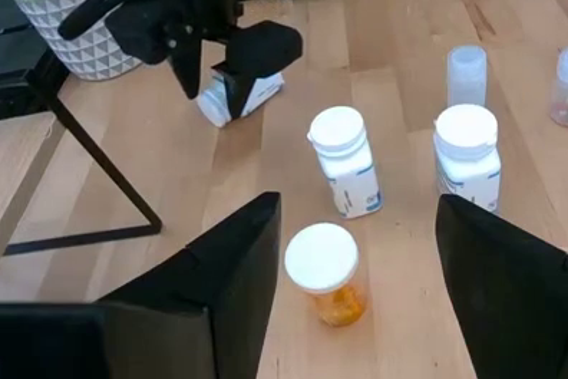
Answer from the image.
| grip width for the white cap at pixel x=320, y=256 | 0.046 m |
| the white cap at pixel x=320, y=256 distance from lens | 0.286 m |
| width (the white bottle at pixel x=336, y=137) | 0.036 m |
